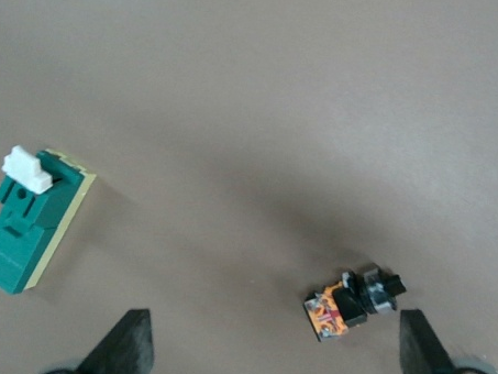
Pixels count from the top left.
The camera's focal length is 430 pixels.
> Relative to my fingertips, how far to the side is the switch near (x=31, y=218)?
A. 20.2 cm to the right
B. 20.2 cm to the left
B.
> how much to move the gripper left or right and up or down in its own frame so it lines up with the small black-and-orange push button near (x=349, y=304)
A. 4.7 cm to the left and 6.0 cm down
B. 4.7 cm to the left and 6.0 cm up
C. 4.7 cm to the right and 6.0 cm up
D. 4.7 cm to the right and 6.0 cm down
D.
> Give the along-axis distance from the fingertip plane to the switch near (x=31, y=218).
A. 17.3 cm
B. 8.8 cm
A.
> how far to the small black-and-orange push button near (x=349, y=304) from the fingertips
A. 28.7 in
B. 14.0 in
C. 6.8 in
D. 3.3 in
C.
